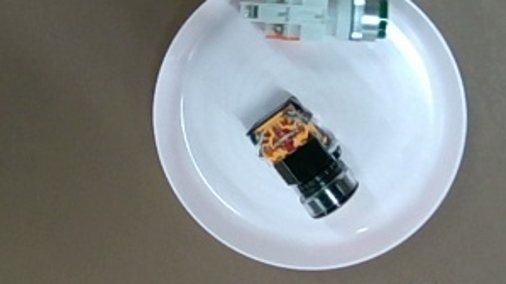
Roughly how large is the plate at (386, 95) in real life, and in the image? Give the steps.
Actual size ~ 18.4 cm
Edge pixels: (199, 6), (418, 225)
Size in the image = sqrt((418 - 199)**2 + (225 - 6)**2) = 310 px
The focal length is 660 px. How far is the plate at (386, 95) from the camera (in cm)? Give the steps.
Distance = focal length * actual size / size in the image = 660 * 18.4 / 310 = 39.2 cm
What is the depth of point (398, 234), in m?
0.392
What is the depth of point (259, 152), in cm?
38.1
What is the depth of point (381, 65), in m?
0.392
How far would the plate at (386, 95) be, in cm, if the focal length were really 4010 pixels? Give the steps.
Distance = focal length * actual size / size in the image = 4010 * 18.4 / 310 = 238.0 cm
